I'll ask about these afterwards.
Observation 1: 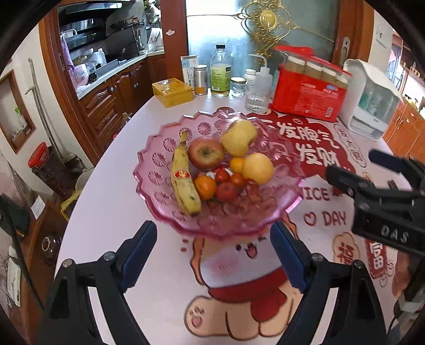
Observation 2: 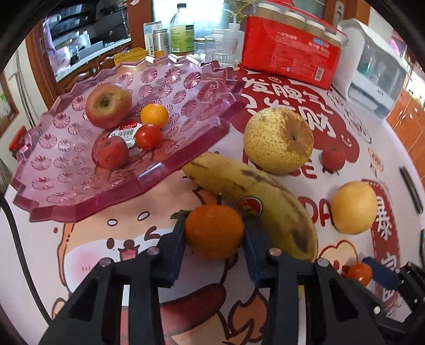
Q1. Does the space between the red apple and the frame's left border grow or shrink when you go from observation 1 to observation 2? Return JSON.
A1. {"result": "shrink"}

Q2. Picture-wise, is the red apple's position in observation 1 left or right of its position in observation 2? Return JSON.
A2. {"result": "right"}

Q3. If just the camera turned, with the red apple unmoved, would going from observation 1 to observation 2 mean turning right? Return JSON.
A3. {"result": "yes"}

